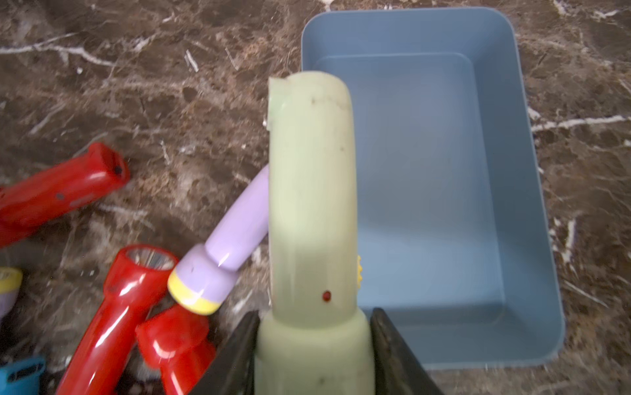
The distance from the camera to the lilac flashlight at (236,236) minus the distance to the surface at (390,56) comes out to -2.3 inches.
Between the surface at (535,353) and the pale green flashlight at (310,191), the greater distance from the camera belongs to the surface at (535,353).
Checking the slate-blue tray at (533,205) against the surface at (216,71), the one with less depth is the slate-blue tray at (533,205).
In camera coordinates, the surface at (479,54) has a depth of 8.6 inches.
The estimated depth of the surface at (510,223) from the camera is 7.6 inches.
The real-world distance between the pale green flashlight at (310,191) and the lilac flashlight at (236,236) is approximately 4.5 inches.
